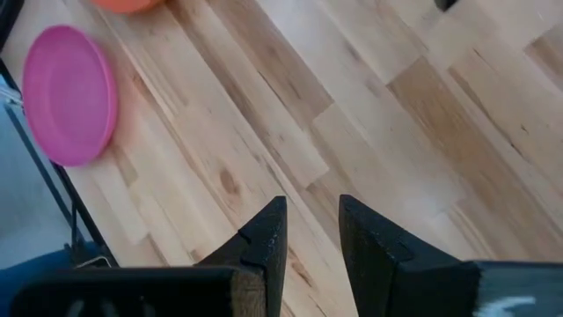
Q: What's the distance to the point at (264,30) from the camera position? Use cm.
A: Approx. 29.9 centimeters.
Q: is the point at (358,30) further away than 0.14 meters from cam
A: Yes.
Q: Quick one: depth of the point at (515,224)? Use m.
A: Approx. 0.232 meters.
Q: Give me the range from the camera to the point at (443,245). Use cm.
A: Approx. 25.5 centimeters.
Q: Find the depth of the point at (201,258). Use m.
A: Approx. 0.367 meters.
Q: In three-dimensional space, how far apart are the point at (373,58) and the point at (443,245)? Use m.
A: Approx. 0.180 meters.
